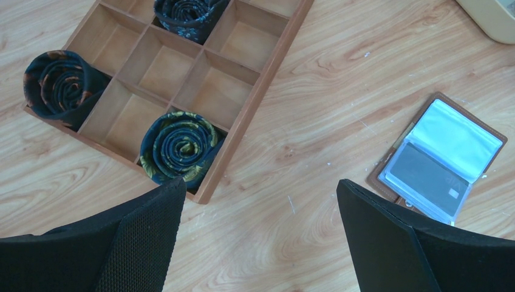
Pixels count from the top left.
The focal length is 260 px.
Query: Where does the card holder at (x=444, y=151) sit, left or right, with respect to the gripper?
Options: right | left
Result: right
Query: How far forward must the end effector still travel before its fingertips draw level with the card holder at (x=444, y=151)?
Options: 13 centimetres | 7 centimetres
Result: 13 centimetres
